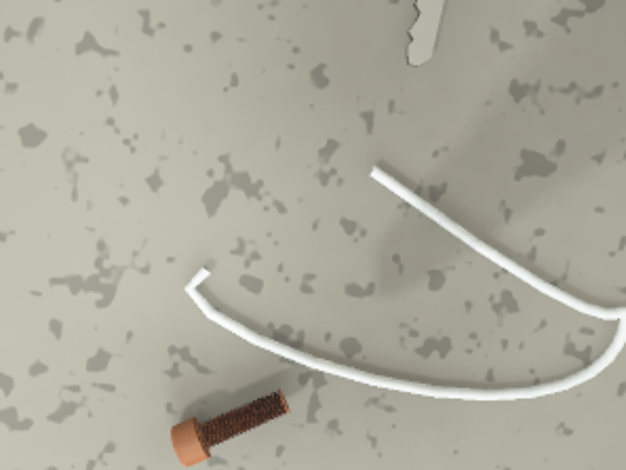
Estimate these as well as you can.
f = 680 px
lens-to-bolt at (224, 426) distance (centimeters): 19.7
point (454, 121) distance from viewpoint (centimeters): 20.3
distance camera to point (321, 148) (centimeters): 19.9
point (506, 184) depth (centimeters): 20.8
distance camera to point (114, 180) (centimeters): 19.1
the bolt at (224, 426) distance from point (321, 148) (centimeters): 8.5
